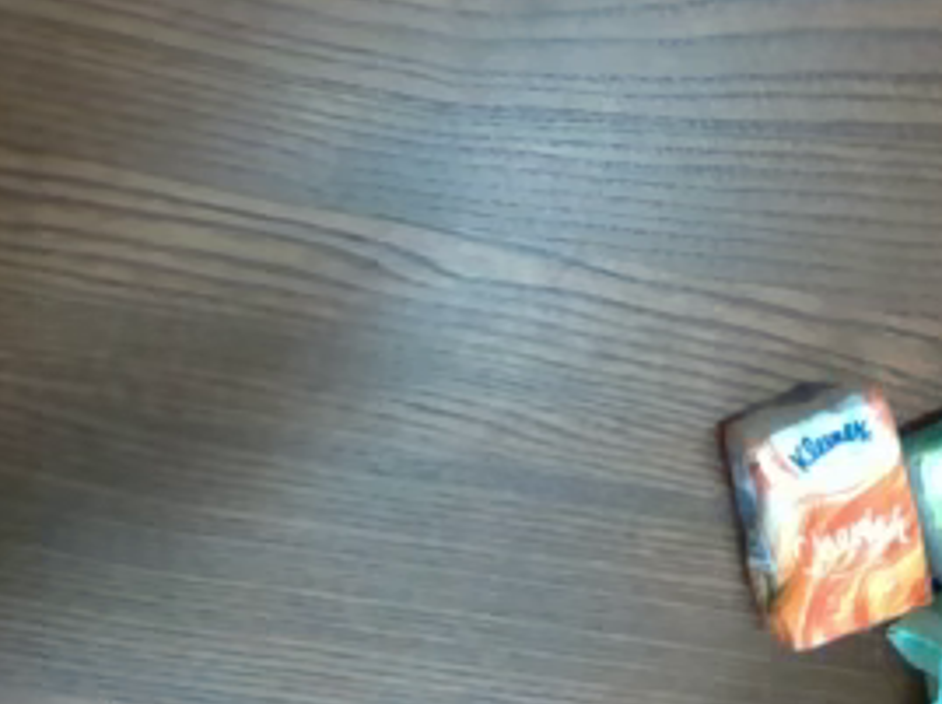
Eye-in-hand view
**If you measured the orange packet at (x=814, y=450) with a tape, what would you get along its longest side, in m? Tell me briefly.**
Taking its longest dimension, the orange packet at (x=814, y=450) measures about 0.078 meters.

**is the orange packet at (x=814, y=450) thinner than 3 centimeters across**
nope

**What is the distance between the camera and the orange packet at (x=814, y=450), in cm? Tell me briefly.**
The orange packet at (x=814, y=450) is at a depth of 36.2 centimeters.

